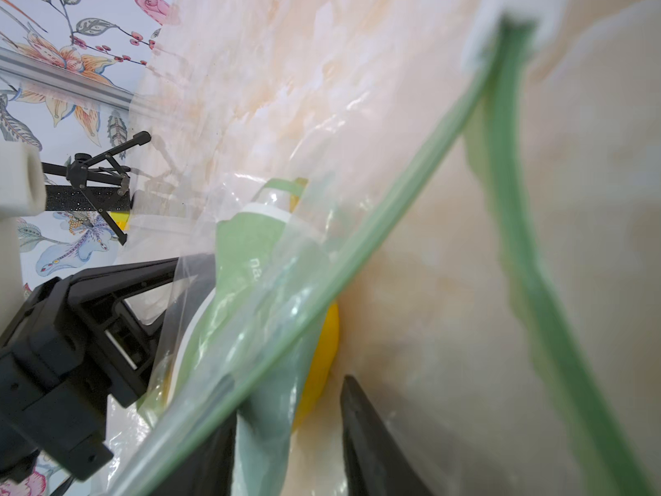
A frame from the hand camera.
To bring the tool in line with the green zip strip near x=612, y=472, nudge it right.
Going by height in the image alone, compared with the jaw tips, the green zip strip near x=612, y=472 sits lower.
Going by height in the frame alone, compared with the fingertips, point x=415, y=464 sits lower.
